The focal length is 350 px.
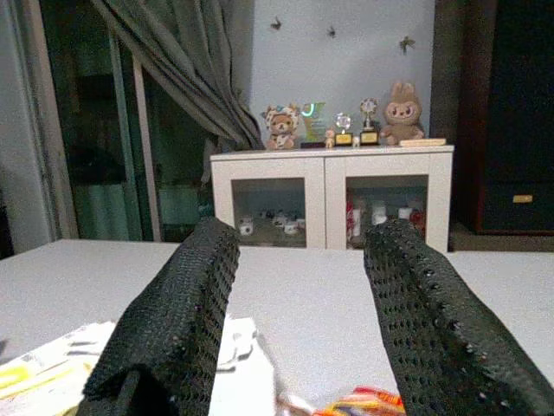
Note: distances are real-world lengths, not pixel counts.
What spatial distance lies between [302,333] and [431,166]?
80.2 centimetres

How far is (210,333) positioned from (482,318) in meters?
0.05

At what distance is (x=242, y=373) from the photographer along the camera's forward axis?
0.30m

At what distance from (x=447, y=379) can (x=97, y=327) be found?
43.4 centimetres

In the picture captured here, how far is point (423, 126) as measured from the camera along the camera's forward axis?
1374 mm

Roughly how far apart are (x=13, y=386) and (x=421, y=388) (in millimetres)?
346

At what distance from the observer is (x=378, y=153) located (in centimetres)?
106.0

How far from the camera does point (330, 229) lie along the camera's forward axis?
3.681 ft

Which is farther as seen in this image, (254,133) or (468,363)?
(254,133)

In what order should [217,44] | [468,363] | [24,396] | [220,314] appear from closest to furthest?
[468,363] < [220,314] < [24,396] < [217,44]

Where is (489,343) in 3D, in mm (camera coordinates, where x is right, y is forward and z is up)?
(35, 58, -23)

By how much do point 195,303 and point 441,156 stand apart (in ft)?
3.59

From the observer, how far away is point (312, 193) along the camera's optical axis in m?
1.11

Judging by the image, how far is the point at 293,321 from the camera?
44.1 cm

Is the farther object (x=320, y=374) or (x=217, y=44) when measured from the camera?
(x=217, y=44)

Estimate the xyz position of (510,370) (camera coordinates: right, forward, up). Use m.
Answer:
(0.037, 0.055, -0.027)

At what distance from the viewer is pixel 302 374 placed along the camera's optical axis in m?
0.34

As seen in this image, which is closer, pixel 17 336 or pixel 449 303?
pixel 449 303

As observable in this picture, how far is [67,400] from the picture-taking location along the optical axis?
259 mm

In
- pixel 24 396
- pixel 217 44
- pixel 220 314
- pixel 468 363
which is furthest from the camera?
pixel 217 44

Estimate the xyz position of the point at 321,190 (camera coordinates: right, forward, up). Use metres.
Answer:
(0.140, 1.106, 0.043)

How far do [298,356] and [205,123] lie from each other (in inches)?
48.97

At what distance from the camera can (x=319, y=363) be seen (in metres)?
0.35
